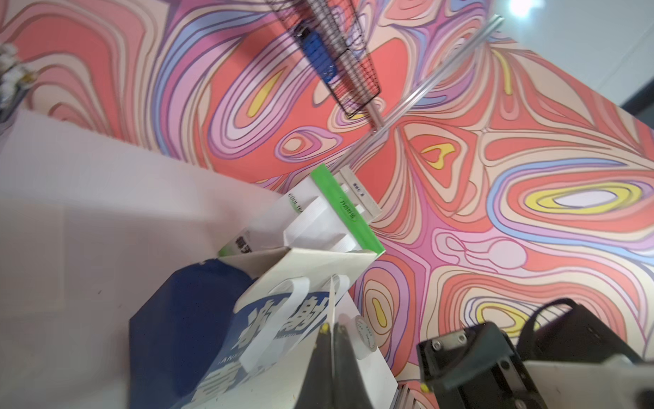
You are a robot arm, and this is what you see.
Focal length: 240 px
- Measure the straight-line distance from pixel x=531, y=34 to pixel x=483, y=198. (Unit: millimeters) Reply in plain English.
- The segment joining pixel x=531, y=34 and pixel x=483, y=198 has a length of 527 millimeters.
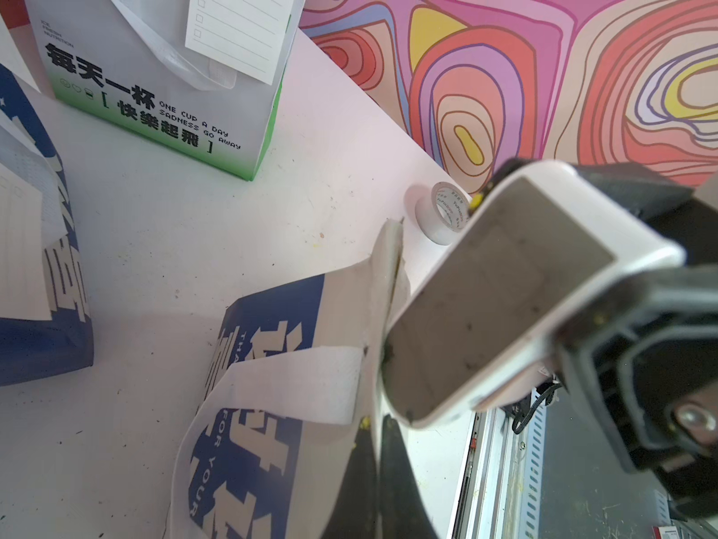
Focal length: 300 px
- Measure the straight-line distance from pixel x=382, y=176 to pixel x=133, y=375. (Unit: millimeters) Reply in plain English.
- The segment joining pixel x=382, y=176 and pixel x=133, y=375 has a length of 422 millimeters.
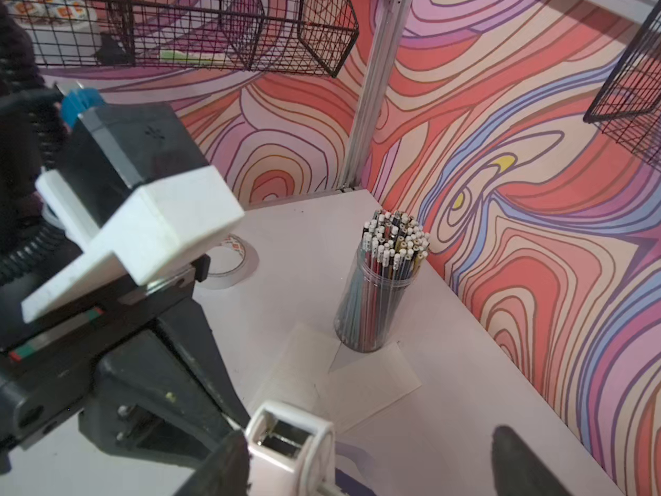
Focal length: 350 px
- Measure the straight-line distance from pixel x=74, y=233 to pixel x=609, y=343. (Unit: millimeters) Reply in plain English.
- The segment joining pixel x=74, y=233 and pixel x=609, y=343 has a length of 578 millimeters.
